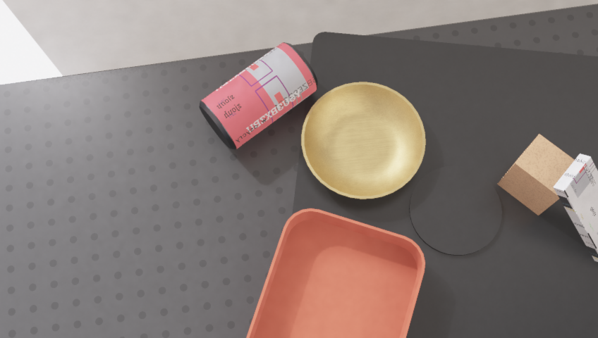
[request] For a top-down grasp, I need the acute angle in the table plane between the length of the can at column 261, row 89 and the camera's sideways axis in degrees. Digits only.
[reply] 38
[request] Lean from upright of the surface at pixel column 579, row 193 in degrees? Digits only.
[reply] 44
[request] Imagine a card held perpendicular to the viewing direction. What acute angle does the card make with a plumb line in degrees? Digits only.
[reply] 73
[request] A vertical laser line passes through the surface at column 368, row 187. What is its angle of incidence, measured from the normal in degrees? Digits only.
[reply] 38
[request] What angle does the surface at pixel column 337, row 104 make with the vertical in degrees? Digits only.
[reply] 50
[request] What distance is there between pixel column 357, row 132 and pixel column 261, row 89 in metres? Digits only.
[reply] 0.12
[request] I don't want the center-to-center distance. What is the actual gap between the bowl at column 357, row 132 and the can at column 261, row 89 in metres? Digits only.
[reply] 0.01
